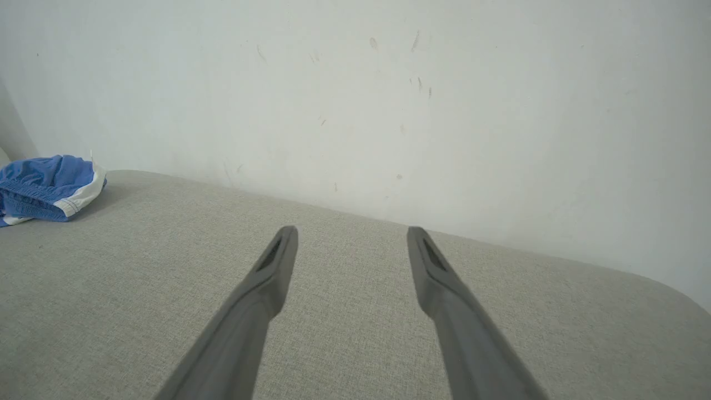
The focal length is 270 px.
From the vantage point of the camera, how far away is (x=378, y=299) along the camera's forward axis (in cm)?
28.7

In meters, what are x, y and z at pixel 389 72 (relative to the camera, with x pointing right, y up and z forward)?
(0.058, 0.203, 0.434)

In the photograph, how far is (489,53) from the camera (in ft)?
1.257

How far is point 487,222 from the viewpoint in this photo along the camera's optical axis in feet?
1.665

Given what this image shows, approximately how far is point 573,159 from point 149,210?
65.5 cm

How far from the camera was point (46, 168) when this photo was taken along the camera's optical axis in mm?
378

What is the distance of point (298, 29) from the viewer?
1.452ft

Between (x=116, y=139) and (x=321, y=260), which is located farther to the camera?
(x=116, y=139)

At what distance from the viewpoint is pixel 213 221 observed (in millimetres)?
390

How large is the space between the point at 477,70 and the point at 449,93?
0.048 m

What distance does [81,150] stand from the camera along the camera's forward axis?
75.9 cm

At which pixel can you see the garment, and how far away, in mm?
[46, 186], 366 mm

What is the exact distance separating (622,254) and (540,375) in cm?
39.3

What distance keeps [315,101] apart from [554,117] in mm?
382

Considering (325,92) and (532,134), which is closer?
(532,134)

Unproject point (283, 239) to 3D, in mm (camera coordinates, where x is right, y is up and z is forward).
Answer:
(-25, -14, 100)

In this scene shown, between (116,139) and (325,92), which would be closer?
(325,92)

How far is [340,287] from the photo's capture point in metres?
0.296
